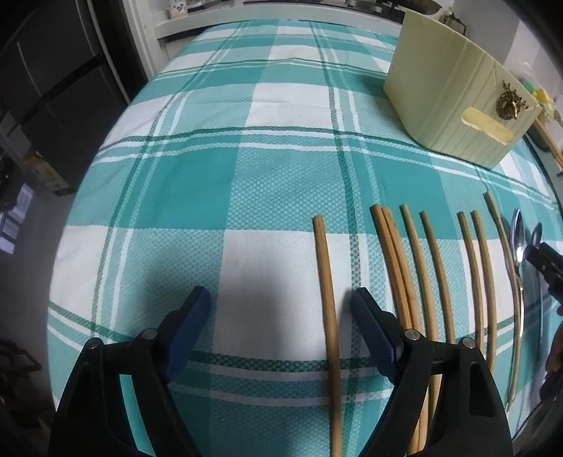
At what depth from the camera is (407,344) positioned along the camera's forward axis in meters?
0.063

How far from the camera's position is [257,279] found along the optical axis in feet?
0.391

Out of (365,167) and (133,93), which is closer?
(365,167)

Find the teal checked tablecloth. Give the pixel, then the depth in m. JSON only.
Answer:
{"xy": [197, 182], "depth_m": 0.145}

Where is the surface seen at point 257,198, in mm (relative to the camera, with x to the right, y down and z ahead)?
(-14, -22, 140)

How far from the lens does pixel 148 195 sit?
14.2cm

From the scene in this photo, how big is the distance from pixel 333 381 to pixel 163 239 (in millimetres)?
134

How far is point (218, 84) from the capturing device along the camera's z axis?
0.665ft

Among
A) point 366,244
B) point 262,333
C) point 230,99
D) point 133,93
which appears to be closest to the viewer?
point 262,333

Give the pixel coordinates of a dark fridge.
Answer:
[53,88]

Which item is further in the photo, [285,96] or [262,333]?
[285,96]

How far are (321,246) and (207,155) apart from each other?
110 millimetres

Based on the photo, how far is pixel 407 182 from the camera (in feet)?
0.484

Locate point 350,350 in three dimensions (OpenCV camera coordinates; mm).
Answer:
(39, 65, 103)

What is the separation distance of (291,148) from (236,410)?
179 millimetres

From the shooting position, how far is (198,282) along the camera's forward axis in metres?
0.118

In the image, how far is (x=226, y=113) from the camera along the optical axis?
6.99 inches

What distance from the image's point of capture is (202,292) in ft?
0.338

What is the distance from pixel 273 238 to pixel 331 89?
7.35 inches
